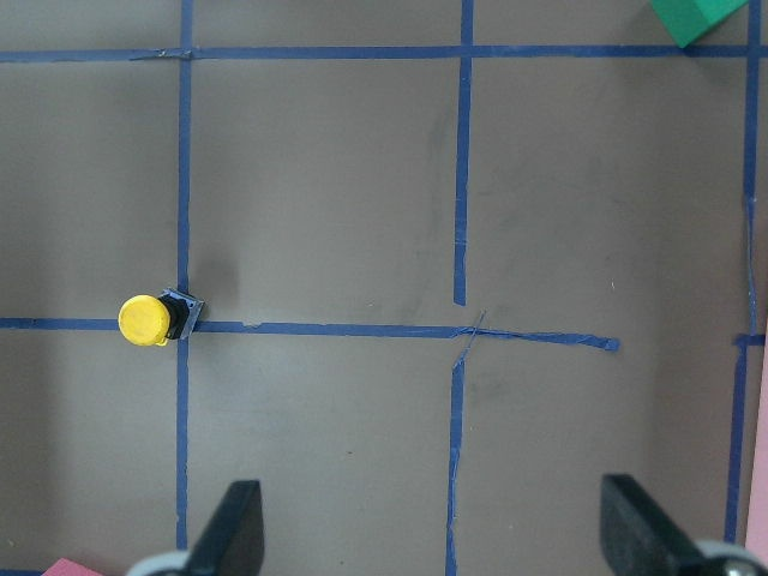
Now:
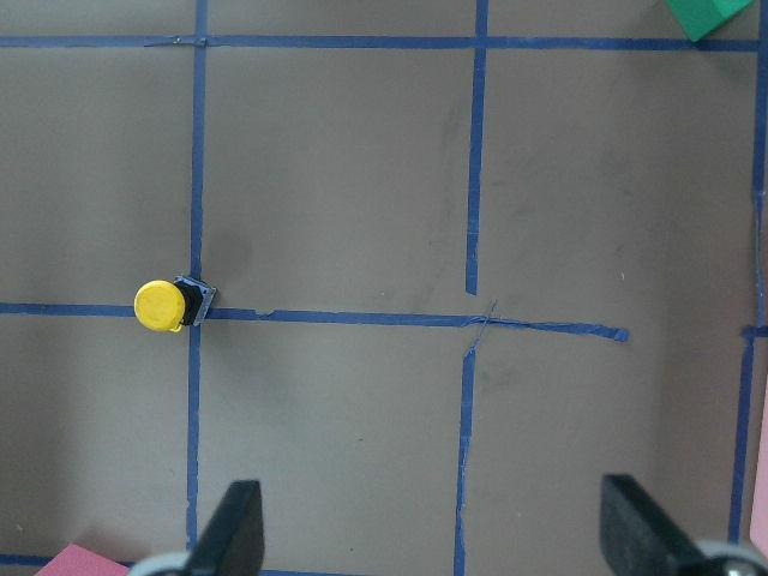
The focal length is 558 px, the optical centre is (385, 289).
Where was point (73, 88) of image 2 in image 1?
[60, 102]
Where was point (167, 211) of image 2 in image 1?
[154, 225]
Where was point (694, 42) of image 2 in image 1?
[682, 48]
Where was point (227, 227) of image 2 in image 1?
[214, 240]
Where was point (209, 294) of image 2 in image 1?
[196, 307]
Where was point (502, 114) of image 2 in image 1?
[488, 123]
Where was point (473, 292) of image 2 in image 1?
[461, 302]
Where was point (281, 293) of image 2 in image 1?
[269, 305]
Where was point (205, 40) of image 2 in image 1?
[190, 53]
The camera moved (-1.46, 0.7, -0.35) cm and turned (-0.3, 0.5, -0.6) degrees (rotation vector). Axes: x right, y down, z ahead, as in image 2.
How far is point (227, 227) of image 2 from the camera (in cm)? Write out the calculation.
In image 1: (214, 240)
Lens distortion: small
Without the rotation = (214, 240) rotated by (0.3, -0.5, 0.6) degrees = (209, 235)
Parallax in x = 209 - 227 = -18 px
Pixels from centre = 209 - 385 = -176 px
Depth = (focal length · move right - pixels from centre · move ahead) / parallax = (558 · (-1.46) - (-176) · (-0.35)) / (-18) = (-814.68 - 61.6) / (-18) = -876.28 / (-18) = 48.7 cm
